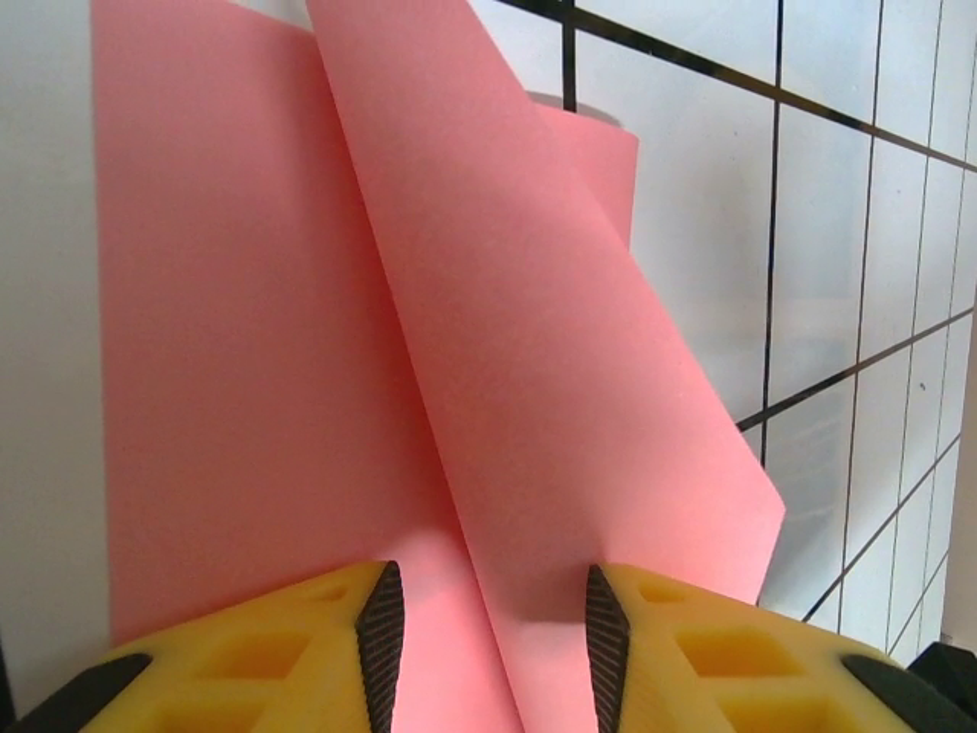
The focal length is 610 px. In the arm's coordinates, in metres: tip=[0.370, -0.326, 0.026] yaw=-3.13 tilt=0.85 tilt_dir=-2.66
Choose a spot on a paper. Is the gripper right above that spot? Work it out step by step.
Paper: at (283, 449)
Going straight down, the gripper lands at: (432, 561)
Error right in the image: about -0.026 m
Error up in the image: about 0.024 m
Image right, in the arm's axes = (cos(yaw), sin(yaw)) = (cos(-3.13), sin(-3.13)) = (-1.000, -0.012)
Image up, in the arm's axes = (-sin(yaw), cos(yaw)) = (0.012, -1.000)
Move = error right * image right + error up * image up = -0.026 * (-1.000, -0.012) + 0.024 * (0.012, -1.000) = (0.026, -0.024) m
Target = tip + move = (0.370, -0.326) + (0.026, -0.024) = (0.396, -0.350) m
Length of the move = sqrt(0.026^2 + (-0.024)^2) = 0.035 m
Lined up (within 0.02 m)? 0.035 >= 0.02, so no
